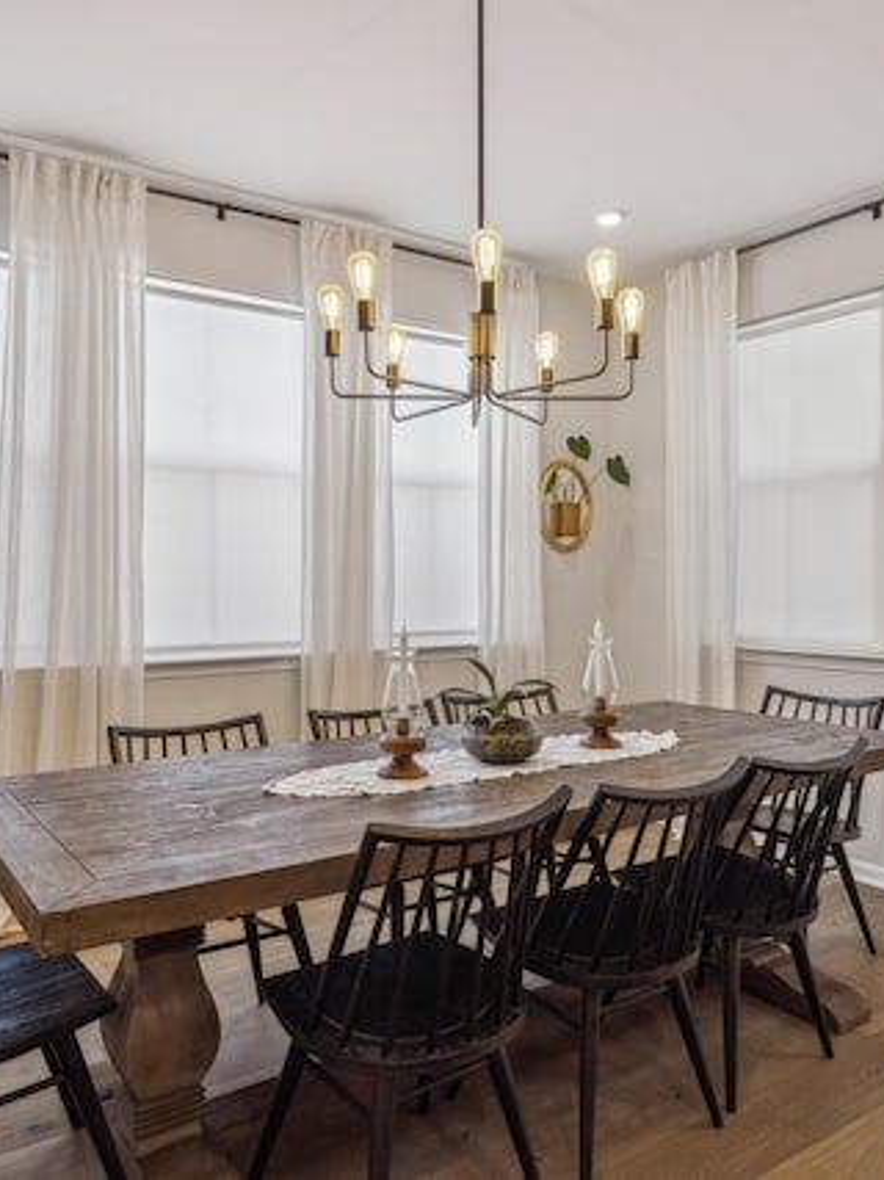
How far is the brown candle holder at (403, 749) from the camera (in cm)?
237.3
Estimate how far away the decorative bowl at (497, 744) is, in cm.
249.0
